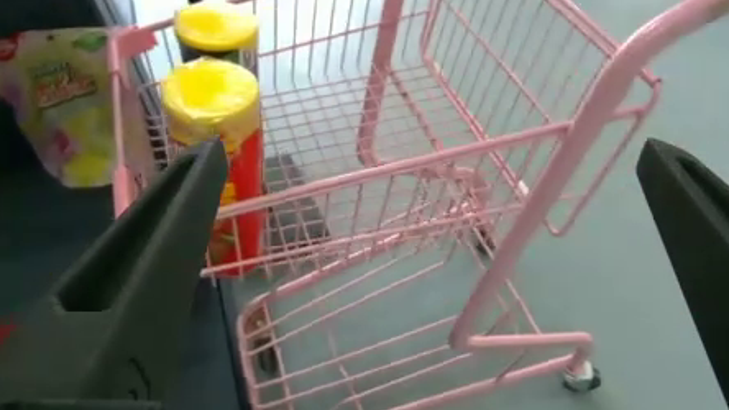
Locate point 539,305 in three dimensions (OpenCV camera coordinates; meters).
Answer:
(0.378, 0.218, 1.165)

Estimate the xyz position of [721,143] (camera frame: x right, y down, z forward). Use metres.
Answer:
(1.015, -0.174, 1.482)

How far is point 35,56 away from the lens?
0.661m

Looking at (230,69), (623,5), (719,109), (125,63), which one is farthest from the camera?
(623,5)

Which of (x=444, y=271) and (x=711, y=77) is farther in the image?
(x=711, y=77)

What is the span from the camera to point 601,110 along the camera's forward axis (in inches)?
16.39

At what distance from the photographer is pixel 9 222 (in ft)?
2.368

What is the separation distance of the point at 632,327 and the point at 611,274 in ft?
0.407

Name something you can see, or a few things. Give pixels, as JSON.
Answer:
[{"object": "pink cart", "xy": [613, 68]}]

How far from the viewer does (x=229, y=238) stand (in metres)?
0.479

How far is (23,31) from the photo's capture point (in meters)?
0.681

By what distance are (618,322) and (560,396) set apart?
215mm

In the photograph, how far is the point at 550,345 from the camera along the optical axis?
2.702 ft

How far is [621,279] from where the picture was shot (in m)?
1.195

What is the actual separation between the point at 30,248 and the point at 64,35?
26.9 centimetres

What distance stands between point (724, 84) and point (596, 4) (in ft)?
1.792

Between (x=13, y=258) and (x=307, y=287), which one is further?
(x=307, y=287)

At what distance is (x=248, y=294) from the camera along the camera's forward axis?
119.0cm
